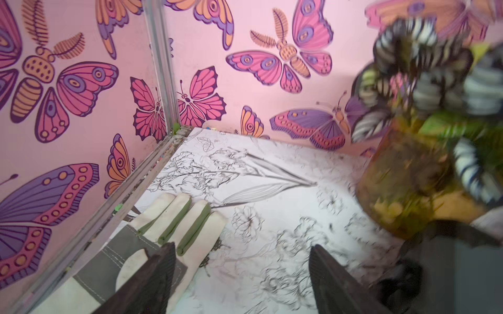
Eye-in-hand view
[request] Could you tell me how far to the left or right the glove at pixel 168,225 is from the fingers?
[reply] Left 11.9 centimeters
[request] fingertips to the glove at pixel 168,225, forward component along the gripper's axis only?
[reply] Roughly 14.0 centimeters
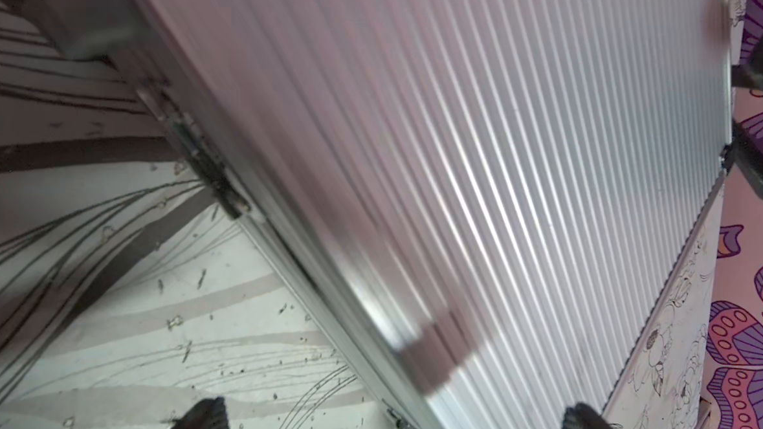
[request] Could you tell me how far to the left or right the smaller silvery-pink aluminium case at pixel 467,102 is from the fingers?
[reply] Right 1.5 centimeters
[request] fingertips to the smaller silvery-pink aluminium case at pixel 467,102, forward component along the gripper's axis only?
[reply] Roughly 2.8 centimeters
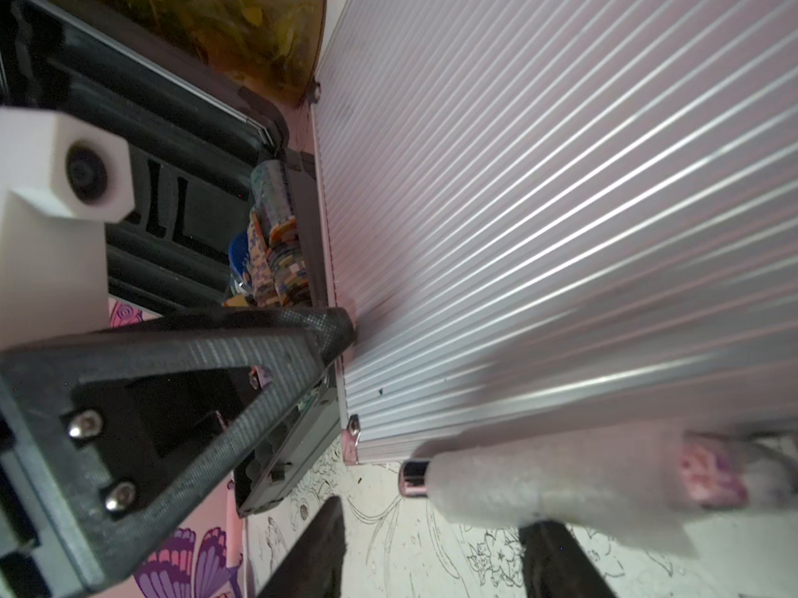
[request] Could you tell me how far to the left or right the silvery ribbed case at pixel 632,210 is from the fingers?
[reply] Right 3.8 centimeters
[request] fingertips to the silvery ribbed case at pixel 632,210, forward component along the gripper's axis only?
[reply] Roughly 1.1 centimeters
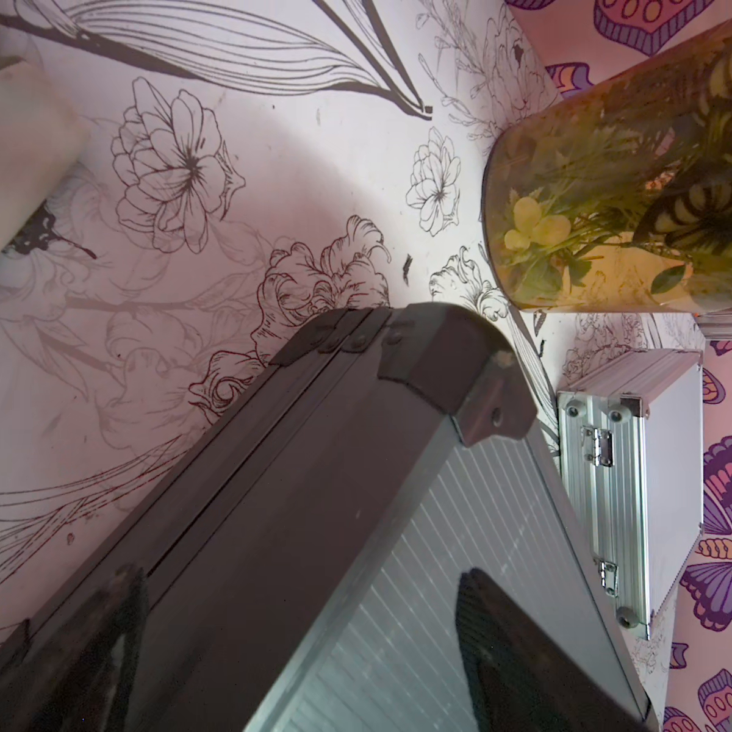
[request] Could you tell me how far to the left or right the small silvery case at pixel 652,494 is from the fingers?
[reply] Right 30.3 centimeters
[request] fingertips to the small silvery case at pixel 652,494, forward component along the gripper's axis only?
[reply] Roughly 20.6 centimeters
